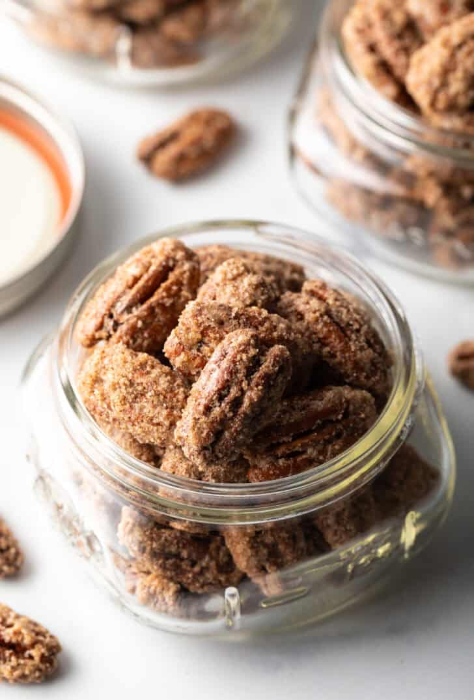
Operator: what depth is the jar rim @ (264, 491) at
Robot: 34.1 centimetres
Operator: What's the depth of the clear glass jar filled with pecans @ (236, 431) in this frame?
Robot: 33.3 centimetres
Operator: What distance separates the pecan half @ (224, 322) from the jar rim @ (264, 491)?
Robot: 3.8 centimetres
